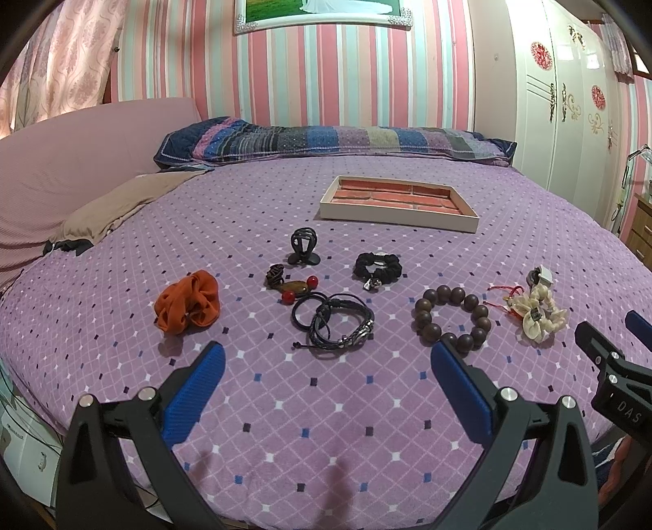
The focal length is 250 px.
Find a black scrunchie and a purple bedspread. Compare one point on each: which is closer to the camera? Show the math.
Black scrunchie: at (390, 273), depth ≈ 31.8 cm
Purple bedspread: at (300, 440), depth ≈ 17.2 cm
Compare the depths: 17.2 < 31.8
Closer to the camera: purple bedspread
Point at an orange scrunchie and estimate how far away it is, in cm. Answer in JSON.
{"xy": [188, 301], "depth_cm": 23.2}
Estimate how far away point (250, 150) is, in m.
1.216
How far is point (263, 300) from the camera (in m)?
0.300
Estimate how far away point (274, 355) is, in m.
0.238
